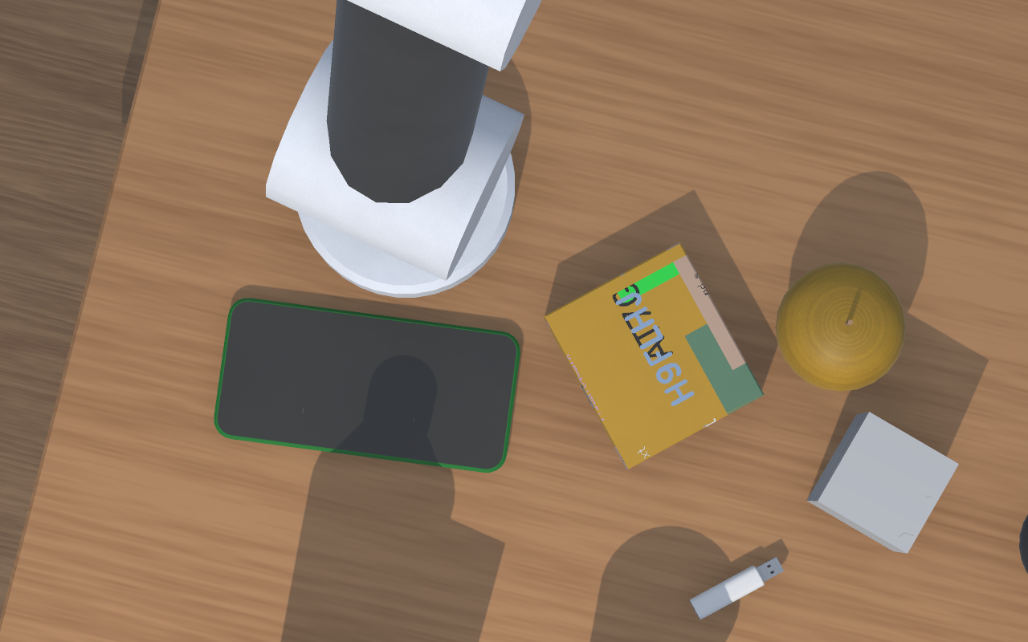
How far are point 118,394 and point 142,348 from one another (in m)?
0.027

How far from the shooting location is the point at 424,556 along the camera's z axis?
1.427 metres

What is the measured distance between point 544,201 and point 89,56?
33.13 inches

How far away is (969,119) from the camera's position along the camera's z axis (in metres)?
1.441

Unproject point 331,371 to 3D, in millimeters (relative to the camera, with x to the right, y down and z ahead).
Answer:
(-94, 26, 1424)

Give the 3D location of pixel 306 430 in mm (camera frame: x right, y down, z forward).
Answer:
(-106, 56, 1422)

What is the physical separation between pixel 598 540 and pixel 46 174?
35.05 inches

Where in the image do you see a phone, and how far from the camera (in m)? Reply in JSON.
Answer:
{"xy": [367, 385], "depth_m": 1.424}

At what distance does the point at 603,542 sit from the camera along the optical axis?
1.427 metres

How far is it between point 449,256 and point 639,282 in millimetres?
176

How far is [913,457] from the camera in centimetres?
137.9

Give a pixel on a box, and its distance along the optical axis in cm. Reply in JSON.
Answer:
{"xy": [653, 355], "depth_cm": 140.6}

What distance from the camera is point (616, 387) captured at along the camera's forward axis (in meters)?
1.405

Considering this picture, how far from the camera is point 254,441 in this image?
56.04 inches

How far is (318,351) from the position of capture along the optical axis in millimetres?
1425

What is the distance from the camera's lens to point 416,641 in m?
1.424
